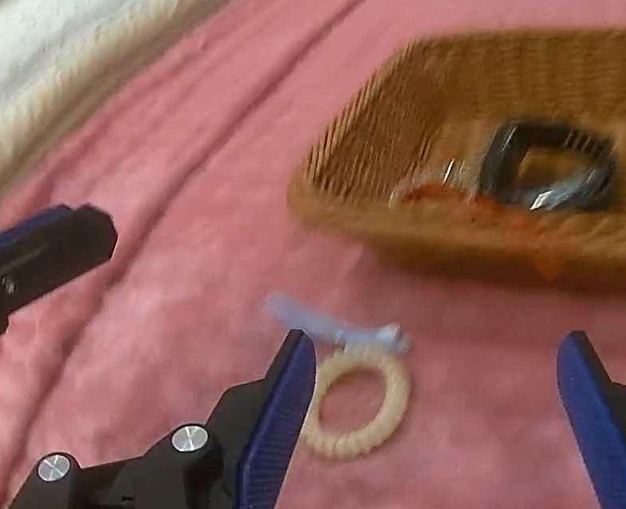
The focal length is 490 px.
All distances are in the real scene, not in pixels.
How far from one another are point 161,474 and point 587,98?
0.310 meters

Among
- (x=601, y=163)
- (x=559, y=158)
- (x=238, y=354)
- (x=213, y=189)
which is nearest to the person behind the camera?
(x=601, y=163)

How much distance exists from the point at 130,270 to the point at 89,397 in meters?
0.110

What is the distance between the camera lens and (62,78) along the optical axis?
527mm

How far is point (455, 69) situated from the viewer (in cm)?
31.4

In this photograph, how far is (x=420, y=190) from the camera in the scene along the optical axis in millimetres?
276

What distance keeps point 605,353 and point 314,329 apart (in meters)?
0.143

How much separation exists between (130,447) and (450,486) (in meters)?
0.174

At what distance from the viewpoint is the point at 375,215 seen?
207mm

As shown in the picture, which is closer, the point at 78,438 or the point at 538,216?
the point at 538,216

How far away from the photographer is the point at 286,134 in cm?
41.6

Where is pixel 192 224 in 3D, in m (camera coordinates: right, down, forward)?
(-0.094, -0.022, 0.374)

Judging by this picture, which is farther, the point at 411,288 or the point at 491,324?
the point at 411,288

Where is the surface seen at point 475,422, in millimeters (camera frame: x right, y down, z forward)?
(64, 70, 187)

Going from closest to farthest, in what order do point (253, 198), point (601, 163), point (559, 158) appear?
point (601, 163), point (559, 158), point (253, 198)

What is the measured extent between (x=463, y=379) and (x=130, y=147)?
0.439 m

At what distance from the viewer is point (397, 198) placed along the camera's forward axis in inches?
11.17

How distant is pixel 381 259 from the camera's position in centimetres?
27.3

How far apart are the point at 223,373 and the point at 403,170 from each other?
0.526 ft

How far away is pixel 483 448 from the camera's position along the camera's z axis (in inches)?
7.00

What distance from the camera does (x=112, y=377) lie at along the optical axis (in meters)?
0.295

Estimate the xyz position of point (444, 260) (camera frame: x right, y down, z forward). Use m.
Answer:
(0.063, 0.003, 0.231)

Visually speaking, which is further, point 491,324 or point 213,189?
point 213,189
